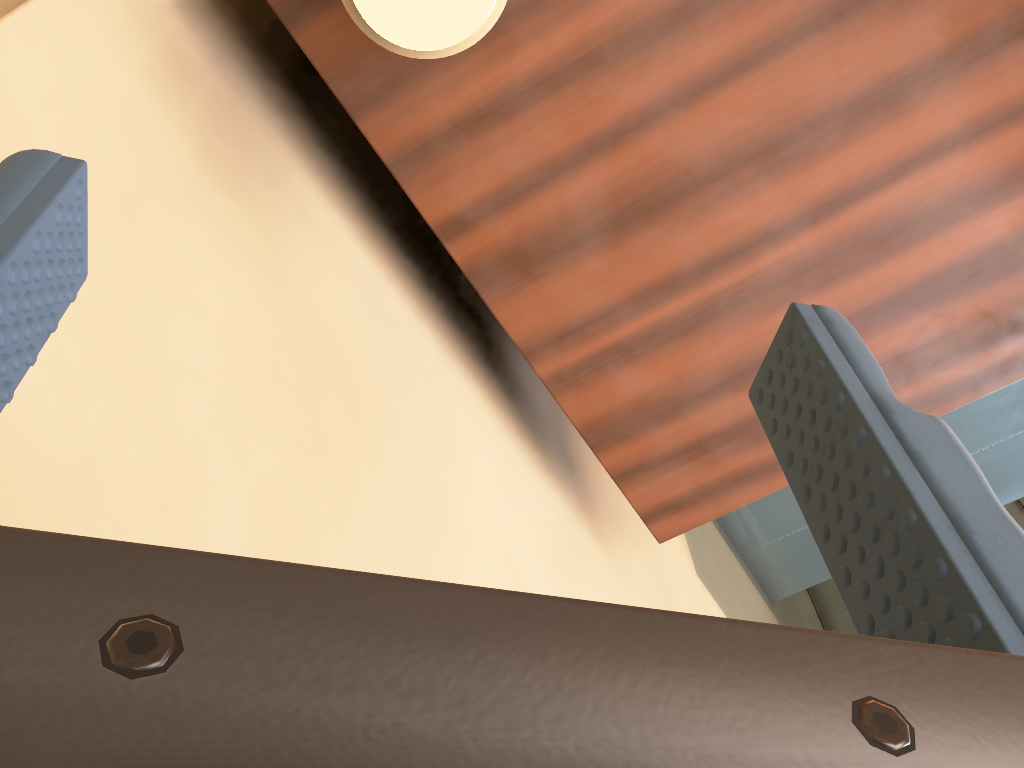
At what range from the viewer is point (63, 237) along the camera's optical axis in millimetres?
128

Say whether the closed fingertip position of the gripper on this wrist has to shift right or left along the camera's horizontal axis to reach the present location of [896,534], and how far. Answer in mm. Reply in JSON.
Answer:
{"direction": "right", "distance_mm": 58}

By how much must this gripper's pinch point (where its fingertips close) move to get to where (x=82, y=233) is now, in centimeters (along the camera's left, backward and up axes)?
(5.3, 1.4, 0.7)

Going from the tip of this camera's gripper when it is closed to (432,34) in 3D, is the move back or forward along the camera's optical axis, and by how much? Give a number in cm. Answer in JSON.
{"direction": "forward", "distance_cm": 23.1}

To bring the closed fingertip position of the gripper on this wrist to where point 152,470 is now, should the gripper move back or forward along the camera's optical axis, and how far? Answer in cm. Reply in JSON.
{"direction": "forward", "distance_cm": 16.6}

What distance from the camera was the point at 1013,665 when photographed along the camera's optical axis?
0.075m

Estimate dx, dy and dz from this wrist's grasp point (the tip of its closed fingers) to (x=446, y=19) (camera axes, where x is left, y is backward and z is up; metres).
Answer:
(0.017, -0.228, 0.132)

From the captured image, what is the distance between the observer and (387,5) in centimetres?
37.5

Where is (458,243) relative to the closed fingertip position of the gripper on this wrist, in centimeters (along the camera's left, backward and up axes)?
(2.4, -43.9, 7.3)

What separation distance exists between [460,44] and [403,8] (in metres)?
0.030

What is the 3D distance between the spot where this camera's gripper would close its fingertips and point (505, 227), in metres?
0.443

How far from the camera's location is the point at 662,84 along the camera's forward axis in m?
0.541

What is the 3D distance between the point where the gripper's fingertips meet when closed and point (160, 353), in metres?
0.236

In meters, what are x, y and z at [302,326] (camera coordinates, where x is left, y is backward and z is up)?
(0.106, -0.475, 0.029)

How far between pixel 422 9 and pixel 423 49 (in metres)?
0.016

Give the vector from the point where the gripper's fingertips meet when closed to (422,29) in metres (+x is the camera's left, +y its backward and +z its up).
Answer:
(0.027, -0.229, 0.128)

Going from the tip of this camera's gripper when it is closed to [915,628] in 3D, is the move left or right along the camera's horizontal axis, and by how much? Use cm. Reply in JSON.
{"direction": "right", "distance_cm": 5.8}

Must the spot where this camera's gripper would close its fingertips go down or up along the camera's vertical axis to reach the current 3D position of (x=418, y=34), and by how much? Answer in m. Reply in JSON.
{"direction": "up", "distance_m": 0.127}

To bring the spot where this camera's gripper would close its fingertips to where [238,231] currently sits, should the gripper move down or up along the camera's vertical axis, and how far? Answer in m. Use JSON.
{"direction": "up", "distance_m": 0.059}

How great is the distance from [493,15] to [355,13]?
2.23 inches
